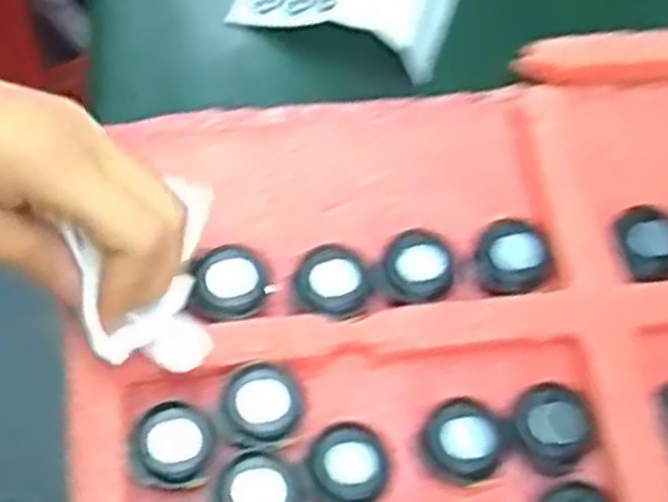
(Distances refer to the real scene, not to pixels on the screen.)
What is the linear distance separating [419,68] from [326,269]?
0.111 m

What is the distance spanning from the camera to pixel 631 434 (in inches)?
12.42

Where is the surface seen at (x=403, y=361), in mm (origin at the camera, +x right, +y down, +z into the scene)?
(24, 40, 321)

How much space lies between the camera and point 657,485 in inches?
12.19

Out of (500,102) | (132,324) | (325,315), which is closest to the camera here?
(132,324)

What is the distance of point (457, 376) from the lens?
32.5 cm

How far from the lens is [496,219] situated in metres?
0.346

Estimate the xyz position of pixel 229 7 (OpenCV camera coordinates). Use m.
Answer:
(-0.047, -0.108, 0.397)

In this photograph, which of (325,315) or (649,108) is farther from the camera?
(649,108)

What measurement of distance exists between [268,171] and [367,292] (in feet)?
0.214

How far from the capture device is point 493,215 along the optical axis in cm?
34.6

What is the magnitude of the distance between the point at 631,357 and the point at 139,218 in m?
0.181

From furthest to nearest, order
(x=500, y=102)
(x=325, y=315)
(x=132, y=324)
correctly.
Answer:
(x=500, y=102), (x=325, y=315), (x=132, y=324)

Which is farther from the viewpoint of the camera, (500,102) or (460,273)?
(500,102)

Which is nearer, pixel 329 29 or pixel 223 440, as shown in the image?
pixel 223 440

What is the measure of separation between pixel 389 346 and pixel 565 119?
124 millimetres

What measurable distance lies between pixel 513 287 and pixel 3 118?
186mm

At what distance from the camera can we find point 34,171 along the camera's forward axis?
24.3 centimetres

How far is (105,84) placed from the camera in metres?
0.380

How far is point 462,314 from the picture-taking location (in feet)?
1.058

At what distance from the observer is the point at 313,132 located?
0.358 m

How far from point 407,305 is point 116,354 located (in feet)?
0.347

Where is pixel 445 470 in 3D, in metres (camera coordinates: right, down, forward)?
(0.037, 0.074, 0.304)
